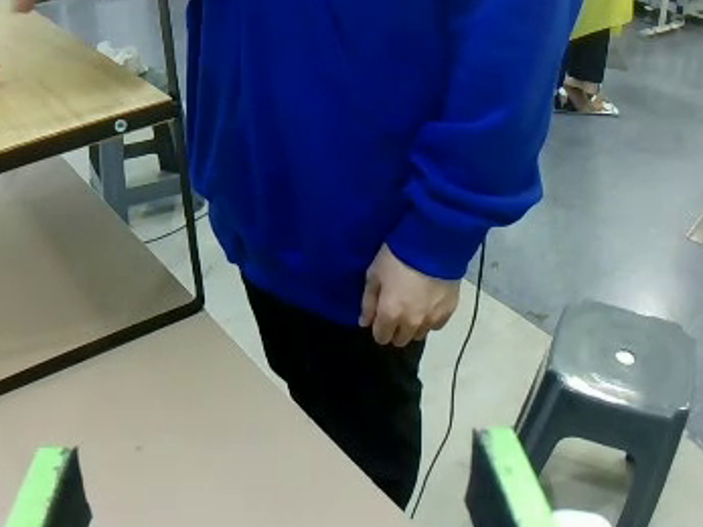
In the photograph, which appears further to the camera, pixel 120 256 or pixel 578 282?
pixel 578 282

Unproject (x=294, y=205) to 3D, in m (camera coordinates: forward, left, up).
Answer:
(0.640, 0.050, 0.051)

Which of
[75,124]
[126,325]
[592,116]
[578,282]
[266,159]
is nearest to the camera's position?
[75,124]

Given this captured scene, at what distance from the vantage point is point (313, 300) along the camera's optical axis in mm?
701

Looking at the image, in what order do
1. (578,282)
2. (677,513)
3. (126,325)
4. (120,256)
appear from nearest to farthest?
(126,325), (120,256), (677,513), (578,282)

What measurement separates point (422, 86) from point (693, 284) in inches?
69.11

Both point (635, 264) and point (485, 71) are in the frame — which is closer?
point (485, 71)

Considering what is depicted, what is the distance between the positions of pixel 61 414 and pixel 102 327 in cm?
8.7

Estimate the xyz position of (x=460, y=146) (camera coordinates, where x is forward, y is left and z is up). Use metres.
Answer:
(0.513, -0.079, 0.082)

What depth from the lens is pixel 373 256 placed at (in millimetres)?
635

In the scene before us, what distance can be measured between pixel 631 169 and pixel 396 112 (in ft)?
7.531

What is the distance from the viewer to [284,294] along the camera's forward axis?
722 millimetres

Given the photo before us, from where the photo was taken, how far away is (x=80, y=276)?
540mm

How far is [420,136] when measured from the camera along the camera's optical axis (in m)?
0.547

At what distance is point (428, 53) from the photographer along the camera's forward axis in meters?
0.520

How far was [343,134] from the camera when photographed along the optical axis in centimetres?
57.1

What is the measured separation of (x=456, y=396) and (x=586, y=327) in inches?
17.78

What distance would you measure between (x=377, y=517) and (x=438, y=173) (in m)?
0.263

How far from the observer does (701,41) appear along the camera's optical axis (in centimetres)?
400.7

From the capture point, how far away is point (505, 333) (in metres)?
1.779

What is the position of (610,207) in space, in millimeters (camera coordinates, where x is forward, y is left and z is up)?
(2352, -878, 181)

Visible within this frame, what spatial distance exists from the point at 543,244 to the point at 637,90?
1558 mm

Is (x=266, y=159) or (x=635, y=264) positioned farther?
(x=635, y=264)
